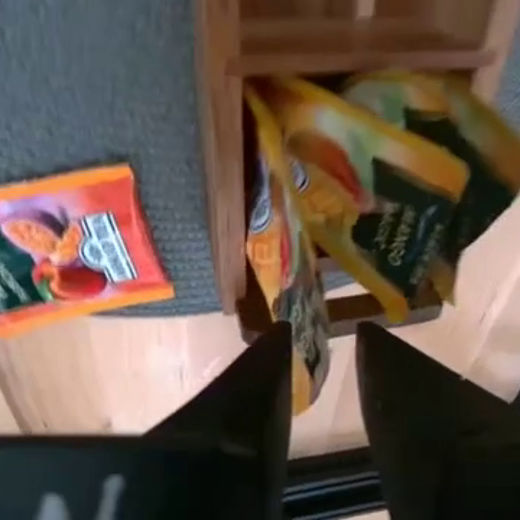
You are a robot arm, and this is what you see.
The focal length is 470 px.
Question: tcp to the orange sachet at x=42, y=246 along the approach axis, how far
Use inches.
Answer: 2.8 in along the approach axis.

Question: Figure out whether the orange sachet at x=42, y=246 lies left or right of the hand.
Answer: Hmm, left.

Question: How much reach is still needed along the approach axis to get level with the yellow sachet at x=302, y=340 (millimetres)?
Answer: 5 mm from the fingertips.

